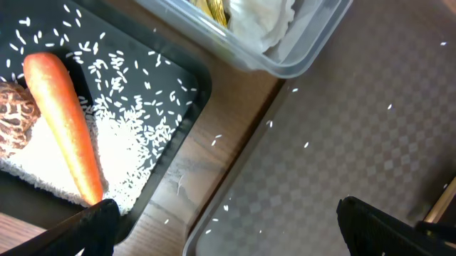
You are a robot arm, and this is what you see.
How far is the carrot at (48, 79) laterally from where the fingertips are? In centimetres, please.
Left by 14.8 centimeters.
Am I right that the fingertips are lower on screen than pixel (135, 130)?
Yes.
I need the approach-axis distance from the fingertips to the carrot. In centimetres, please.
11.4 centimeters.
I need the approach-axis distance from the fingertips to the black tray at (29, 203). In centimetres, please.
8.4 centimeters.
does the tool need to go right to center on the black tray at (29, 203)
No.
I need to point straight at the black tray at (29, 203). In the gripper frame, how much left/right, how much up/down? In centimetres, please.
Left by 18.0 centimeters, down by 8.0 centimeters.
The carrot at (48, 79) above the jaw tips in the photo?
Yes.
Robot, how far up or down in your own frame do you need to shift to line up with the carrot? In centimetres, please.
Up by 2.6 centimeters.
